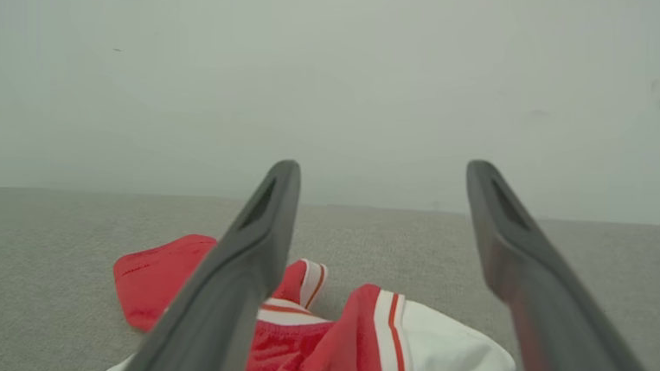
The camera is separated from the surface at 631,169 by 56.3 centimetres.
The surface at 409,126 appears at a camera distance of 62.3 centimetres.
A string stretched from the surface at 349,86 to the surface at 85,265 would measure 39.2 centimetres.
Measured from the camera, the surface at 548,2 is 50.1 centimetres away.
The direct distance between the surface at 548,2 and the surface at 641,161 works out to 27.0 centimetres.
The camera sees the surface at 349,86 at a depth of 62.0 centimetres.
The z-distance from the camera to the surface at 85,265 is 41.2 centimetres.
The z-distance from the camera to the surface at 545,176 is 60.1 centimetres.
